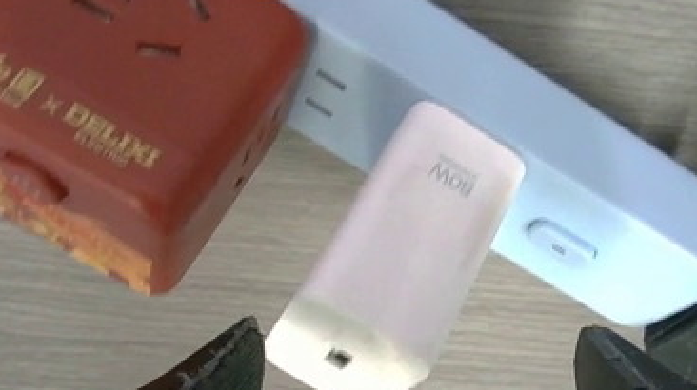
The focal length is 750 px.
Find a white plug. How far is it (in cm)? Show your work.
Position in the image: (360, 331)
Opposite edges: (339, 224), (464, 301)
Apparent span = sqrt((464 - 339)^2 + (301 - 224)^2) = 147 px
True span: about 3.0 cm
Depth = focal length * true span / apparent span = 750 * 3.0 / 147 = 15.3 cm
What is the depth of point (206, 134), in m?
0.139
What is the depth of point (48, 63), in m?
0.131
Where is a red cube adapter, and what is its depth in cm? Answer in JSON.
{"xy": [99, 94], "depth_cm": 13.3}
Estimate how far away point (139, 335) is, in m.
0.261
